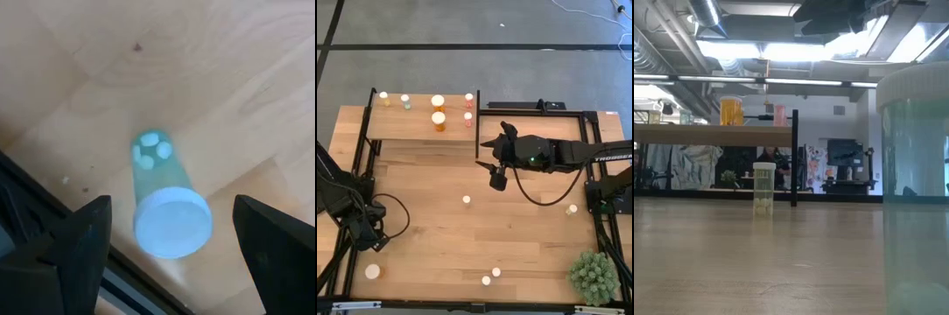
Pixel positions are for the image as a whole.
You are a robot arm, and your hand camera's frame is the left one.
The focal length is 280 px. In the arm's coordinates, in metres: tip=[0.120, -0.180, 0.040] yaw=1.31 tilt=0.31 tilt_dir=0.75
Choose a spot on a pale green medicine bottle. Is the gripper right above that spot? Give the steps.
Pale green medicine bottle: pixel (161, 197)
Spot straight below the gripper: (168, 210)
Gap right in the picture ≈ -0.007 m
Gap up in the picture ≈ 0.014 m
Picture right, in the arm's axes = (cos(yaw), sin(yaw)) = (cos(1.31), sin(1.31)) = (0.258, 0.966)
Picture up, in the arm's axes = (-sin(yaw), cos(yaw)) = (-0.966, 0.258)
Move = gap right · picture right + gap up · picture up = -0.007 · (0.258, 0.966) + 0.014 · (-0.966, 0.258) = (-0.015, -0.003) m
Target = tip + move = (0.120, -0.180) + (-0.015, -0.003) = (0.105, -0.183) m
Length of the move = √((-0.015)² + (-0.003)²) = 0.015 m
Lined up (within 0.02 m)? 0.015 < 0.02, so yes
